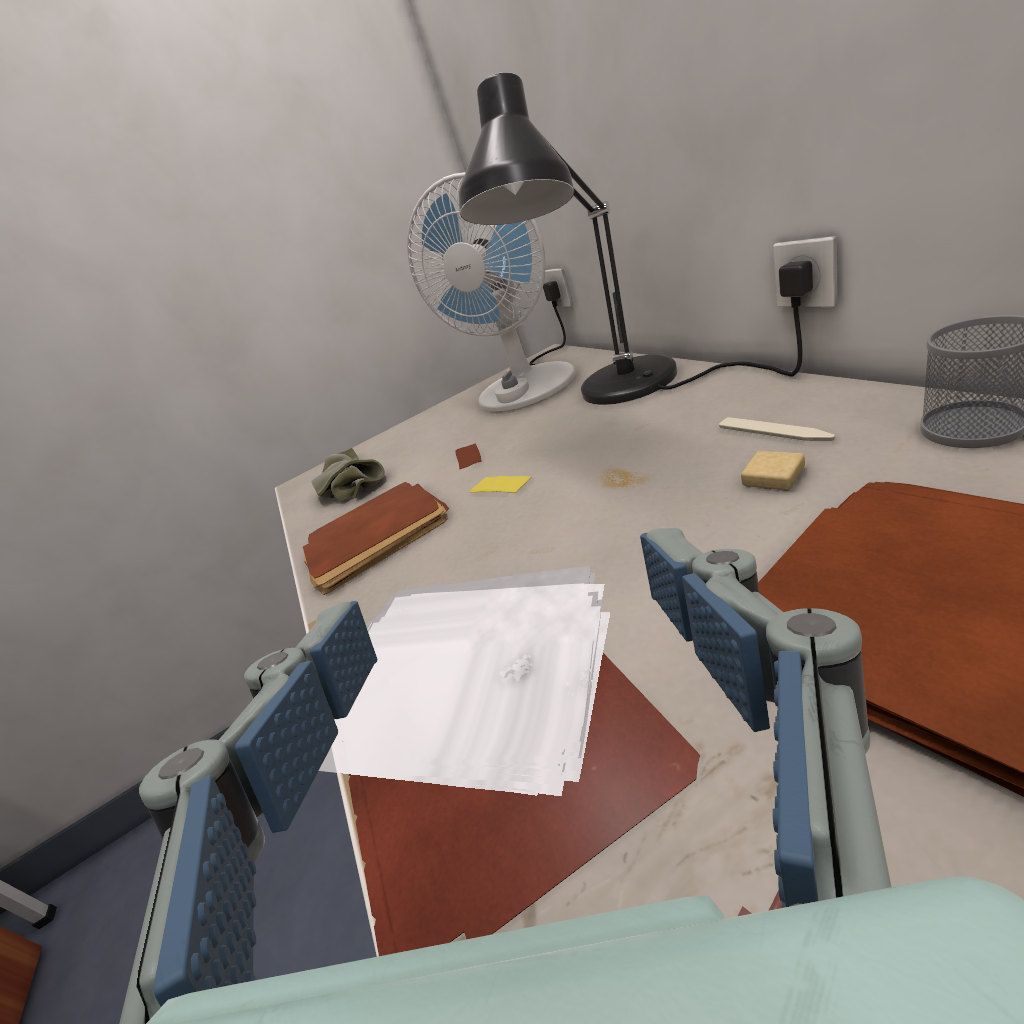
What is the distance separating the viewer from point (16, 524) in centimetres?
111.5

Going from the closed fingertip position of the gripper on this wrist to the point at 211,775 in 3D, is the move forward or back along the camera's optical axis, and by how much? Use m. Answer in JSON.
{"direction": "back", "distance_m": 0.064}

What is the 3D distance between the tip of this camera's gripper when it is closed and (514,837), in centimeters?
24.9

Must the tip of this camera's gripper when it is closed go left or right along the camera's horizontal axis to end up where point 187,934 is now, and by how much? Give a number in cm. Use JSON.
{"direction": "left", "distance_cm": 4.1}

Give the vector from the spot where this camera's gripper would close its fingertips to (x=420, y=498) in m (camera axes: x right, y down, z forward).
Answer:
(-0.136, -0.054, 0.611)

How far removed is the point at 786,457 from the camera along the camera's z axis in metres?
0.549

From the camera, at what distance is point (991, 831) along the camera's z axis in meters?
0.262

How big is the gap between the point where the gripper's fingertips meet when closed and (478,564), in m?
0.447

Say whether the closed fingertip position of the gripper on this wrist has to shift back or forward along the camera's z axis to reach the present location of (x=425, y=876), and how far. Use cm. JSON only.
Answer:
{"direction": "forward", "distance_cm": 17.0}

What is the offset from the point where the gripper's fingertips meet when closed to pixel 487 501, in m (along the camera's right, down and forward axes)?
(-0.033, -0.049, 0.566)

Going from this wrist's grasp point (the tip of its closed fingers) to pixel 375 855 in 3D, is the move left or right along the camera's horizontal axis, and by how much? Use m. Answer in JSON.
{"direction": "left", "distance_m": 0.093}

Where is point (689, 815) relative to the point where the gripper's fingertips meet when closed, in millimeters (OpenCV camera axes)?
(111, 152, 148)

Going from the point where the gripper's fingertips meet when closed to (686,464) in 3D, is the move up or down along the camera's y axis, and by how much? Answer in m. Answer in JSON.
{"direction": "up", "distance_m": 0.093}

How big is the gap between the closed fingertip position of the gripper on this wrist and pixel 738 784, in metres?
0.250

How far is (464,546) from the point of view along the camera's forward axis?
0.655 m

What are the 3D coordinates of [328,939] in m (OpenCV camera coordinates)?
(-0.373, 0.868, 1.041)

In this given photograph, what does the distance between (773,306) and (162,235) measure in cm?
118.2

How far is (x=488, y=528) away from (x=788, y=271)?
1.666 ft

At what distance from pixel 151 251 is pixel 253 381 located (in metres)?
0.309

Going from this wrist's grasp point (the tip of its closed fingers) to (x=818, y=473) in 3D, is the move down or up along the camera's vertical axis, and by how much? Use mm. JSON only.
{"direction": "up", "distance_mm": 74}
